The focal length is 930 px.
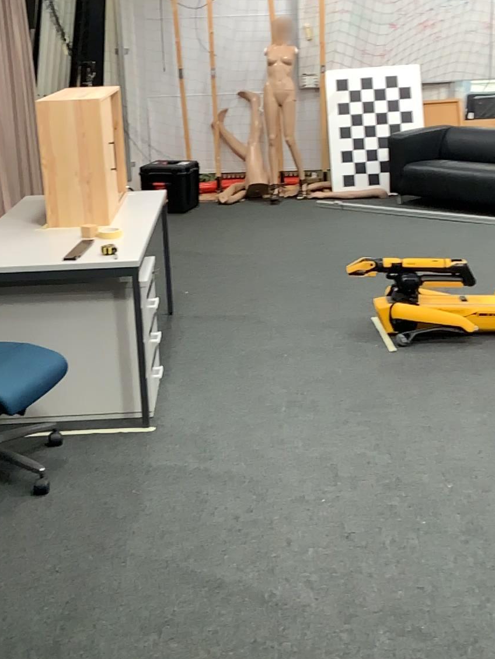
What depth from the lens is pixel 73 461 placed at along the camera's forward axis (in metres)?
3.65

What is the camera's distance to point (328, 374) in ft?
14.6

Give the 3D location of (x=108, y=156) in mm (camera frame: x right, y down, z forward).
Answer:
(-667, -837, 4421)

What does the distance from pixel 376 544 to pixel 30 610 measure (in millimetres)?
1076

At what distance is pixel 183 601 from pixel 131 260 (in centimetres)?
154

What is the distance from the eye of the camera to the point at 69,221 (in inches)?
169

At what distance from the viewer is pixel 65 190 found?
428cm

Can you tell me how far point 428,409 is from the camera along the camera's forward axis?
4.03 meters

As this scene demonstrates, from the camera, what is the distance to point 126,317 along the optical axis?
150 inches

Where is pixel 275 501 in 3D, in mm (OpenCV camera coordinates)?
(97, 596, 3321)

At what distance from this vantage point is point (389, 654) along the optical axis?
8.28 ft

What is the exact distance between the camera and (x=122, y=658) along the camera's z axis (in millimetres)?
2539

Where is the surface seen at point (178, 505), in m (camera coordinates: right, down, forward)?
(-0.24, 0.61, 3.31)

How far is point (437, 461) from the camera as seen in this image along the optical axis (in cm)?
356

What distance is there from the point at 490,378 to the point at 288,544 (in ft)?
5.52
